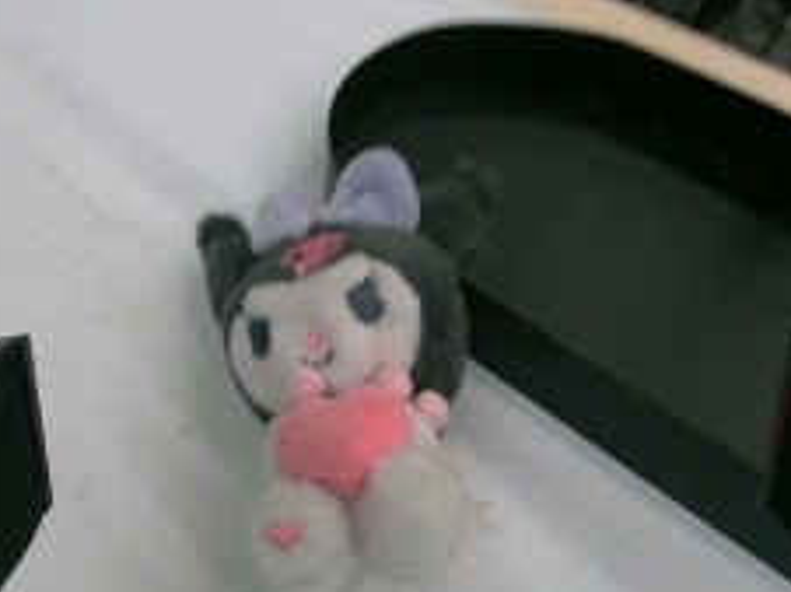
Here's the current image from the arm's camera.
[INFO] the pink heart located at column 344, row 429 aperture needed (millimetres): 27
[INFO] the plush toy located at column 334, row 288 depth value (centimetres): 18.3
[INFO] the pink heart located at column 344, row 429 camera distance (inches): 6.3
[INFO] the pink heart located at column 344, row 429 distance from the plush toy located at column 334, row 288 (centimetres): 3.9
